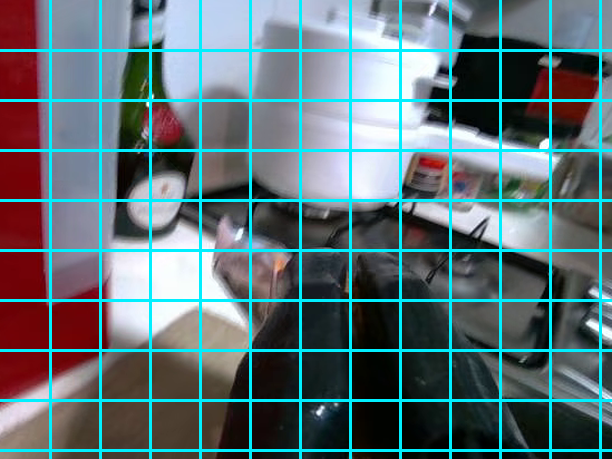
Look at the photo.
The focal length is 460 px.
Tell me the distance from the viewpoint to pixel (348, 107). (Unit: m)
0.405
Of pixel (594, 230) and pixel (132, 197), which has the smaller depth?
pixel (132, 197)
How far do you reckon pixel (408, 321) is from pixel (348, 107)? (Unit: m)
0.362
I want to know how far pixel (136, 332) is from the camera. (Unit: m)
0.273
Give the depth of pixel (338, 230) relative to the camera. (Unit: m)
0.482
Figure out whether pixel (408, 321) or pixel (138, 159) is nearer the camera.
pixel (408, 321)
